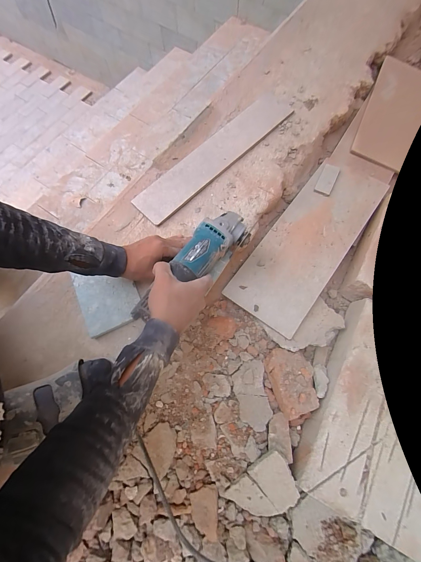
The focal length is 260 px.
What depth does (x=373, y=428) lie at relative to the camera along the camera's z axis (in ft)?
1.340

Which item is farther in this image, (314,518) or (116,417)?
(314,518)

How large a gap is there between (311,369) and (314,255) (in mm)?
223

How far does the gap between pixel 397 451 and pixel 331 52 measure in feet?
3.000

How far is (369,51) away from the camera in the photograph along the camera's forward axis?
2.237ft

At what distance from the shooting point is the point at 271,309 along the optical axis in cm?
49.3

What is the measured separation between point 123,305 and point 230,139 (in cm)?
42.5

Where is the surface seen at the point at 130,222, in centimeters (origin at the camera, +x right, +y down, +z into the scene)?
(-16.0, -11.8, 52.1)

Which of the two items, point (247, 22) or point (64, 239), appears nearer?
point (64, 239)

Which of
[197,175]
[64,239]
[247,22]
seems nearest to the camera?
[64,239]

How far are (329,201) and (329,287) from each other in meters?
0.191

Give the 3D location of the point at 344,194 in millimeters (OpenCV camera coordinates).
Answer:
(300, -193, 579)

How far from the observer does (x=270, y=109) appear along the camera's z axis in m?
0.602

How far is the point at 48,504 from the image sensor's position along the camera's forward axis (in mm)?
202

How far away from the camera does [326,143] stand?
25.70 inches

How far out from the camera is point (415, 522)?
0.370 metres

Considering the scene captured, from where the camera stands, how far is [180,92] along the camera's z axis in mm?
855

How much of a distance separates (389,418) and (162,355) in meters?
0.382

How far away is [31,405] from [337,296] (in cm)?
57.0

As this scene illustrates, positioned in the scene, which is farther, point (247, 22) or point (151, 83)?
point (151, 83)

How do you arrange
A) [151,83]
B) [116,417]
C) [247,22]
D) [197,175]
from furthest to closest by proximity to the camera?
[151,83]
[247,22]
[197,175]
[116,417]

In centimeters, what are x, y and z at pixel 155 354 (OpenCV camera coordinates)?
(-6.2, 8.3, 29.3)

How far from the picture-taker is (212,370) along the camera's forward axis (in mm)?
488
